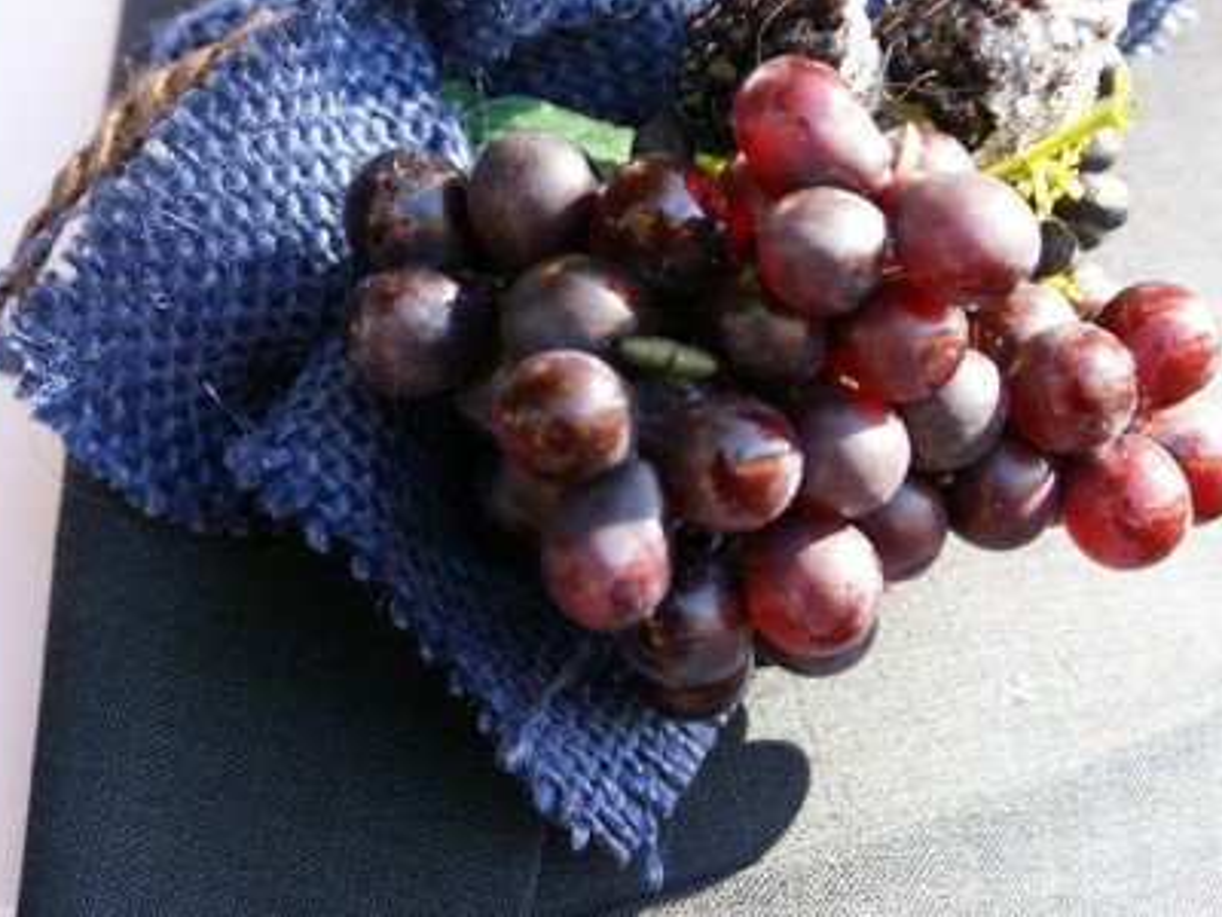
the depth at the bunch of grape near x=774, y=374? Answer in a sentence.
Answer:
Along the camera's viewing axis, the bunch of grape near x=774, y=374 is 214 mm out.
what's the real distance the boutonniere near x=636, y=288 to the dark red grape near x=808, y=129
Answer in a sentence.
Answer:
A string stretched from the boutonniere near x=636, y=288 to the dark red grape near x=808, y=129 would measure 20 mm.
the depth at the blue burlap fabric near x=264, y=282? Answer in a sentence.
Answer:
The z-distance from the camera to the blue burlap fabric near x=264, y=282 is 238 mm.
